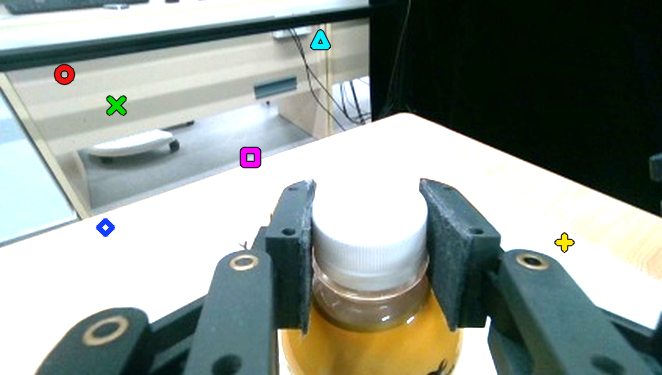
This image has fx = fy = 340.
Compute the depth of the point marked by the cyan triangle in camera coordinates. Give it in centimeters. Approximately 157 cm
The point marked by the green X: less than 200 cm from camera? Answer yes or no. Yes
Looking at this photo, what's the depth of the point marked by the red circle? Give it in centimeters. Approximately 111 cm
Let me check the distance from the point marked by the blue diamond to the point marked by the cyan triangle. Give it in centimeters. Approximately 137 cm
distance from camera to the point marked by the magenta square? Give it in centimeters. Approximately 178 cm
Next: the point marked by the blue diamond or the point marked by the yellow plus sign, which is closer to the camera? The point marked by the yellow plus sign
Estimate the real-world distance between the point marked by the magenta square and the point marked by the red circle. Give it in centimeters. Approximately 84 cm
